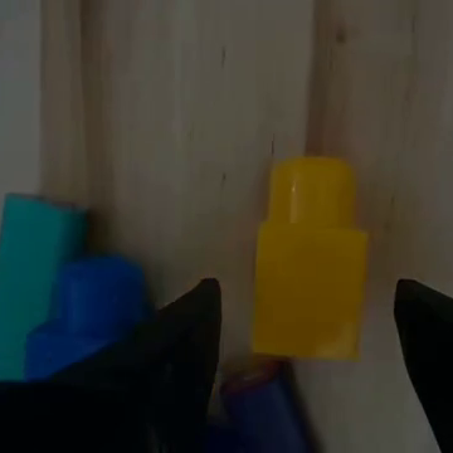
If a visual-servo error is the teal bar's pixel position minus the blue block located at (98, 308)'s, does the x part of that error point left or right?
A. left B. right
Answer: A.
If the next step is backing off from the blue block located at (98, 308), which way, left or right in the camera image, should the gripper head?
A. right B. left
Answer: A.
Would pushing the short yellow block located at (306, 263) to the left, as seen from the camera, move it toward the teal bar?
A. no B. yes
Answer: B.
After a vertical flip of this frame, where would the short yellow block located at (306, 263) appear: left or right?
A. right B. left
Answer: A.
